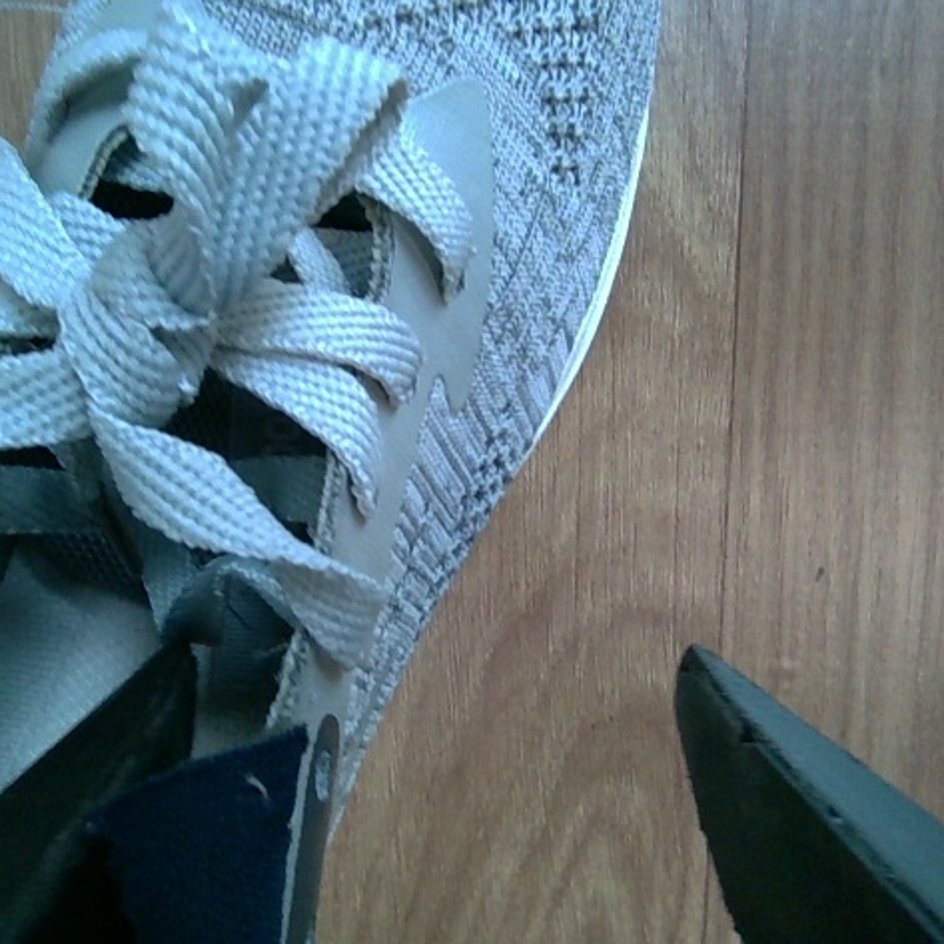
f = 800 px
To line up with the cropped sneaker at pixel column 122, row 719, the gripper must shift left.
